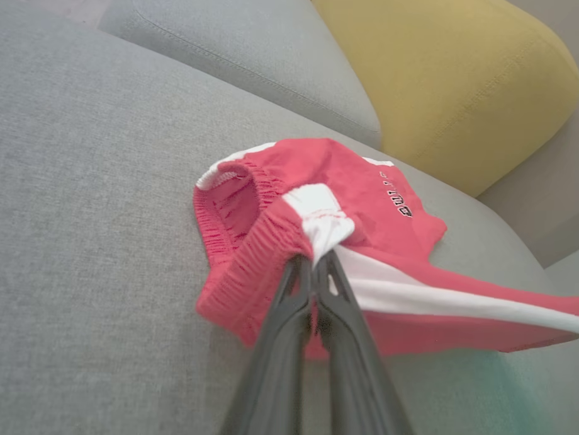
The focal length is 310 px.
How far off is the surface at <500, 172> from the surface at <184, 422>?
~34.0 inches
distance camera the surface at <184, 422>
~5.5 inches
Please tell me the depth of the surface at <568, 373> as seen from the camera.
~13.6 inches
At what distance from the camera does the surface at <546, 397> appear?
~11.5 inches
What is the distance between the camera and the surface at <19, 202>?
~6.4 inches
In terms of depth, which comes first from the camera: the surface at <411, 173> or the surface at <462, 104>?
the surface at <411, 173>
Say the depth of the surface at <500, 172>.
~29.1 inches
